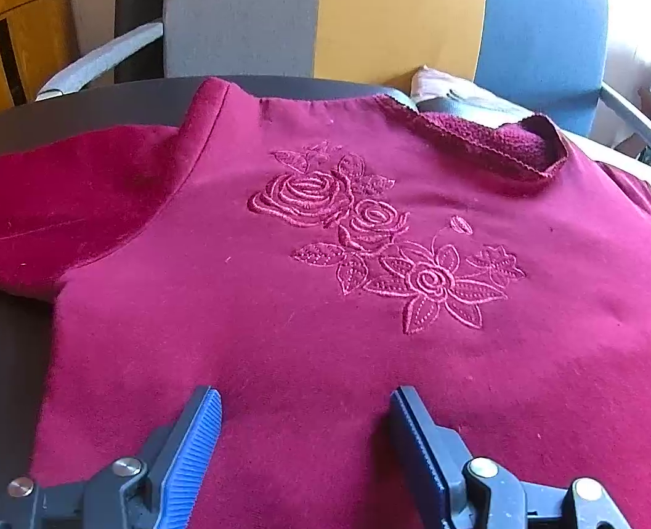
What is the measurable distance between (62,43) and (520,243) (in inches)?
55.57

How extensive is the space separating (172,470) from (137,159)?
0.192 metres

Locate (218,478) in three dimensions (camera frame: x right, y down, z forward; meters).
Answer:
(-0.032, 0.065, 0.098)

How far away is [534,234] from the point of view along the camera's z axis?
7.24 inches

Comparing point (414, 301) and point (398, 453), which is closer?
point (398, 453)

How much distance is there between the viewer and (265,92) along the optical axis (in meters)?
0.322

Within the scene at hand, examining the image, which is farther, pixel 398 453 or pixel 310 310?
pixel 310 310

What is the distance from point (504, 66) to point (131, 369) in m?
0.950

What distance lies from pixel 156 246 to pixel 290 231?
6.2 centimetres

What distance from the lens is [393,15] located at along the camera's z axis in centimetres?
70.5

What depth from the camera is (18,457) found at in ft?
0.316

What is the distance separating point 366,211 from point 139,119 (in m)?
0.233

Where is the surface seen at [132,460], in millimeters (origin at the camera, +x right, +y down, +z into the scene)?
(-45, 46, 71)

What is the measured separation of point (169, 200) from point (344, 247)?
0.311 feet

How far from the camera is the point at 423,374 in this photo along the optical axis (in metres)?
0.126

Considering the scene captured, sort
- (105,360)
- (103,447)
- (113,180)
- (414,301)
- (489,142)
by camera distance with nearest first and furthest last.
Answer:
(103,447), (105,360), (414,301), (113,180), (489,142)

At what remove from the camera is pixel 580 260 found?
17.3 cm

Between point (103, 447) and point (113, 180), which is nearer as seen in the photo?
point (103, 447)

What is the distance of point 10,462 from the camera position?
0.094 metres

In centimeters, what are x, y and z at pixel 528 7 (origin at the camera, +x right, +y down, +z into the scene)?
(48.7, -61.6, 64.4)

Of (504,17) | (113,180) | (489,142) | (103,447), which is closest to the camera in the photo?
(103,447)

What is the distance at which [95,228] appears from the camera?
0.170 meters

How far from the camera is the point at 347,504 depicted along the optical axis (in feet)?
0.313
